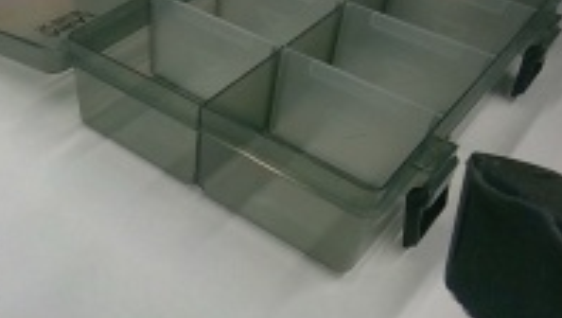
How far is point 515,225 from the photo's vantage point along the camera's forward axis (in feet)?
0.303

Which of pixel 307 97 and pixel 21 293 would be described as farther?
pixel 307 97

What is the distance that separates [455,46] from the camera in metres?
0.257

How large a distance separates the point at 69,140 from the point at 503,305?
0.195 metres

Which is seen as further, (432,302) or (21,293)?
(432,302)

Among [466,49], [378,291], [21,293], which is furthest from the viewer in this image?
[466,49]

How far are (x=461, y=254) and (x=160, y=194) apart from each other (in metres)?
0.147

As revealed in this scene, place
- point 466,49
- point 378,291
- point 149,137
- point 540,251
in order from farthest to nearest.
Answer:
point 466,49
point 149,137
point 378,291
point 540,251

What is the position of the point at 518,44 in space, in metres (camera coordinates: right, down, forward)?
(0.092, -0.045, 0.270)

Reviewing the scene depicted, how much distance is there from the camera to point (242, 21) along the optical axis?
302mm

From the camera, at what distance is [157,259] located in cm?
20.7

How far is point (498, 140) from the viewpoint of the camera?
0.285 meters

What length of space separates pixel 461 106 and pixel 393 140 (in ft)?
0.080

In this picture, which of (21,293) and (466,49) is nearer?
(21,293)

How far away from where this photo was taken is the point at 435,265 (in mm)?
225

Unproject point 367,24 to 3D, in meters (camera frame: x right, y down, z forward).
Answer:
(0.034, -0.055, 0.270)

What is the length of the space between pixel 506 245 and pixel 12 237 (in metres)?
0.168

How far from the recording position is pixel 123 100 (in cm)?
22.9

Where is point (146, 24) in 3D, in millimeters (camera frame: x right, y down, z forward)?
(-58, -57, 261)

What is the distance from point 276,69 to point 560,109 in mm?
145

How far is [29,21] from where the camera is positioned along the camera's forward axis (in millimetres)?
309

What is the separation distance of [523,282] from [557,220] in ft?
0.035

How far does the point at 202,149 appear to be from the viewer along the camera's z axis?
0.710 ft
